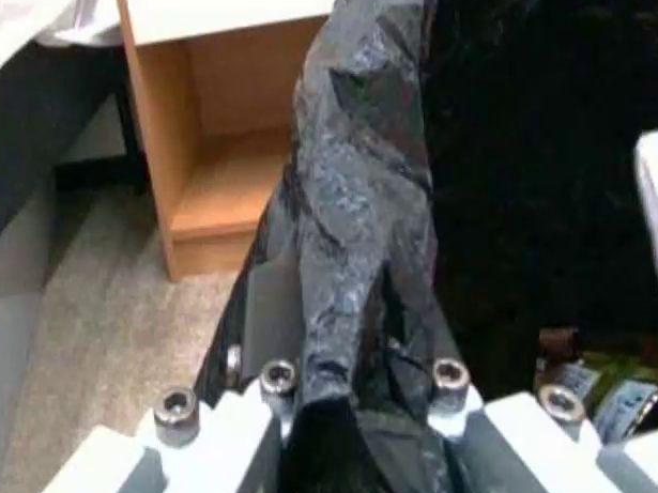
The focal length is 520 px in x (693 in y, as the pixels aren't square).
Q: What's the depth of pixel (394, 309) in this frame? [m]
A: about 0.097 m
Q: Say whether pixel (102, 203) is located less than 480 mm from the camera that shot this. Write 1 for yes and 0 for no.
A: 0
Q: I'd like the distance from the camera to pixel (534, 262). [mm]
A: about 227 mm
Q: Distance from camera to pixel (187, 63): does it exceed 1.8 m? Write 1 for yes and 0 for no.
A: 0
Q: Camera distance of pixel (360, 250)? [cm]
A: about 9.9 cm
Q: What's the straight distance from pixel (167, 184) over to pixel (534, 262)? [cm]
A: about 63.1 cm
